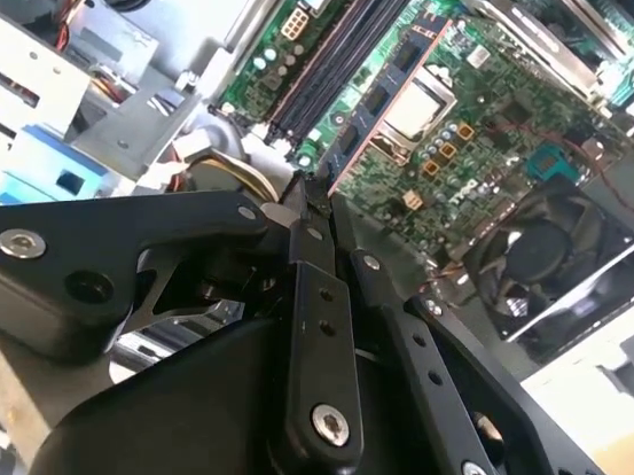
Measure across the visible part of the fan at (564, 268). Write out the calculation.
Real size ≈ 9.4 cm
Endpoints: (497, 333), (615, 219)
Apparent size = √((615 − 497)² + (333 − 219)²) = 164 px
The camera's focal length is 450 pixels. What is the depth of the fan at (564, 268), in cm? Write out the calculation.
Depth = focal length × real size / apparent size = 450 × 9.4 / 164 = 25.8 cm
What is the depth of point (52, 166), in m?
0.203
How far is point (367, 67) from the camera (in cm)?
32.8
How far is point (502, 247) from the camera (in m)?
0.321
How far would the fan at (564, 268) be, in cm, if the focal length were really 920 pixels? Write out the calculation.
Depth = focal length × real size / apparent size = 920 × 9.4 / 164 = 52.7 cm
